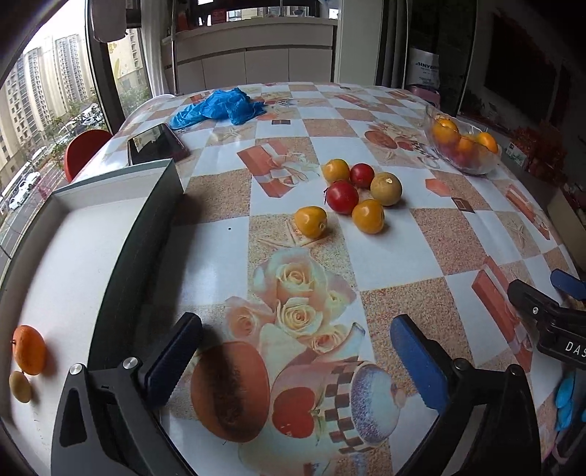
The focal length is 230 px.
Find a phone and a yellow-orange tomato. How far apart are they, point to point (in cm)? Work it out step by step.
Phone: pixel (157, 142), depth ≈ 23.9 cm
Yellow-orange tomato: pixel (369, 212), depth ≈ 13.8 cm
Difference in the image plane ≈ 26.3 cm
Depth difference = 23.9 - 13.8 = 10.1 cm
Straight-line distance = √(difference in the image plane² + depth difference²) = √(26.3² + 10.1²) = 28.2 cm
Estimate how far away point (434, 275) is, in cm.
13.0
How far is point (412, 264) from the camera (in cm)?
13.5
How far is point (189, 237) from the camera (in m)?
0.15
